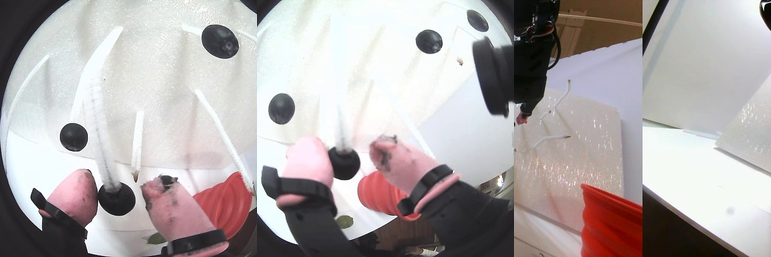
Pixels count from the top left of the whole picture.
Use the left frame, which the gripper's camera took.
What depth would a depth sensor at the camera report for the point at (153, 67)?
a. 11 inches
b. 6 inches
b
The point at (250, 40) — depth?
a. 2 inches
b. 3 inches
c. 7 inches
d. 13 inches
c
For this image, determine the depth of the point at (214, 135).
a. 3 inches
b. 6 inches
b
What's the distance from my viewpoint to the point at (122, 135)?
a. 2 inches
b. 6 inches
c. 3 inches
b
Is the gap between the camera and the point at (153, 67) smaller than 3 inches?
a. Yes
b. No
b
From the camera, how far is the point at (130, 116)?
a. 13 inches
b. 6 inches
b
